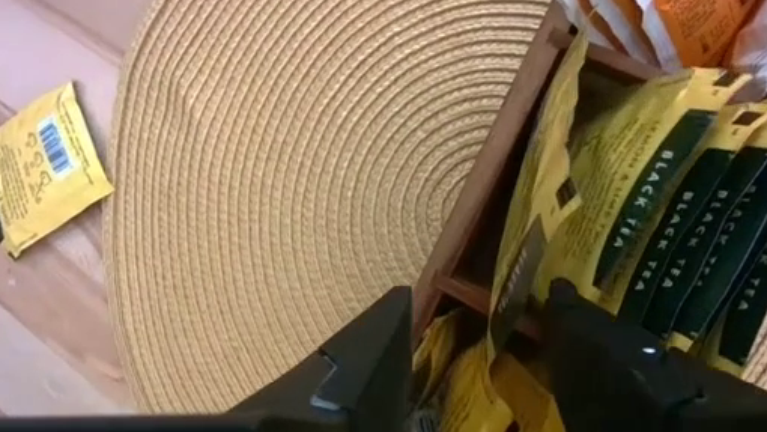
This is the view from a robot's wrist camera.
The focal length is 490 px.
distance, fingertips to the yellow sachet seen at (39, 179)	0.24 m
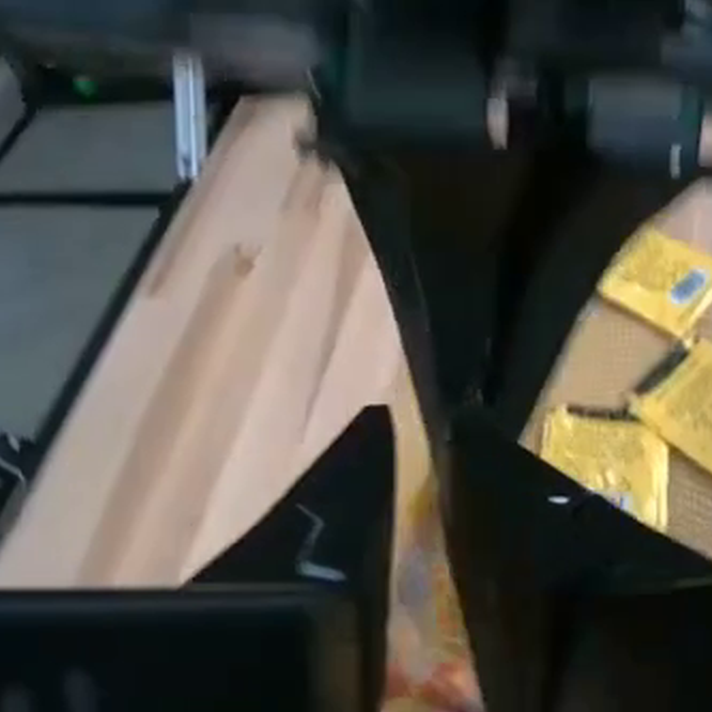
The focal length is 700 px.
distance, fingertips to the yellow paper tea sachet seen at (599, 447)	0.30 m
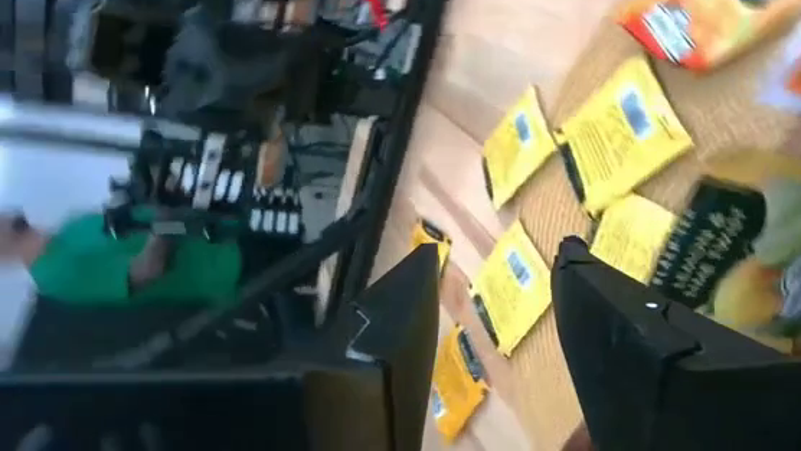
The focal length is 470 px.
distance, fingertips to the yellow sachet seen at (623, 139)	0.17 m
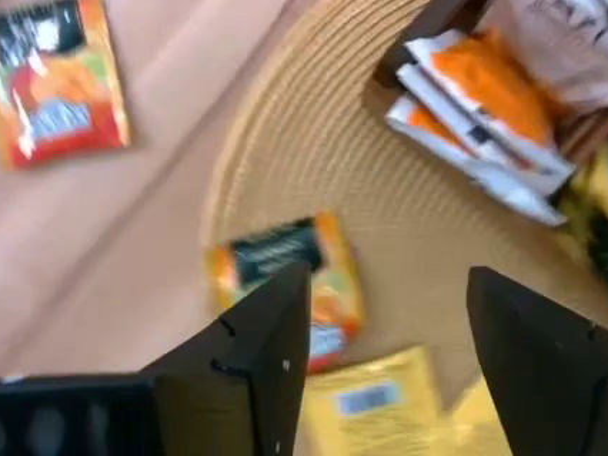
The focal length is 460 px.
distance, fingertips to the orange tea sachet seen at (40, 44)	0.22 m
